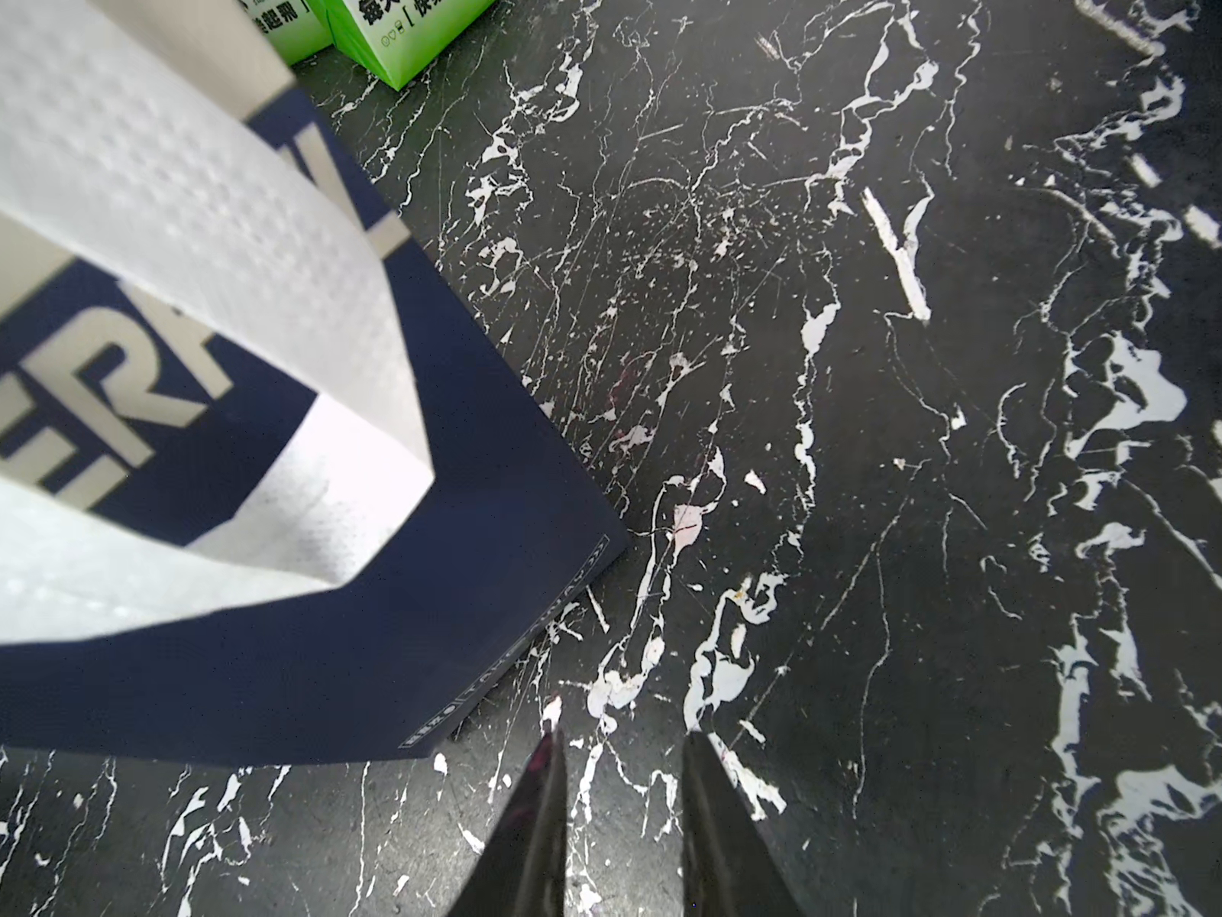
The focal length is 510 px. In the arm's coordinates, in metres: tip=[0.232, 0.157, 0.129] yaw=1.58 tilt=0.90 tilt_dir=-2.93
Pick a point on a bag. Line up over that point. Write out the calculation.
Bag: pixel (170, 444)
Where the gripper would land: (701, 731)
Gap right in the picture ≈ -0.049 m
Gap up in the picture ≈ 0.036 m
Picture right, in the arm's axes = (cos(yaw), sin(yaw)) = (cos(1.58), sin(1.58)) = (-0.009, 1.000)
Picture up, in the arm's axes = (-sin(yaw), cos(yaw)) = (-1.000, -0.009)
Move = gap right * picture right + gap up * picture up = -0.049 * (-0.009, 1.000) + 0.036 * (-1.000, -0.009) = (-0.036, -0.049) m
Target = tip + move = (0.232, 0.157) + (-0.036, -0.049) = (0.196, 0.108) m
Length of the move = sqrt((-0.036)^2 + (-0.049)^2) = 0.061 m
Lined up already (within 0.02 m)? 0.061 >= 0.02, so no
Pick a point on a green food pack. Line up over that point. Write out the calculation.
Green food pack: pixel (389, 36)
Where the gripper would land: (701, 731)
Gap right in the picture ≈ -0.190 m
Gap up in the picture ≈ 0.402 m
Picture right, in the arm's axes = (cos(yaw), sin(yaw)) = (cos(1.58), sin(1.58)) = (-0.009, 1.000)
Picture up, in the arm's axes = (-sin(yaw), cos(yaw)) = (-1.000, -0.009)
Move = gap right * picture right + gap up * picture up = -0.190 * (-0.009, 1.000) + 0.402 * (-1.000, -0.009) = (-0.400, -0.194) m
Target = tip + move = (0.232, 0.157) + (-0.400, -0.194) = (-0.168, -0.037) m
Length of the move = sqrt((-0.400)^2 + (-0.194)^2) = 0.445 m
Lined up already (within 0.02 m)? 0.445 >= 0.02, so no
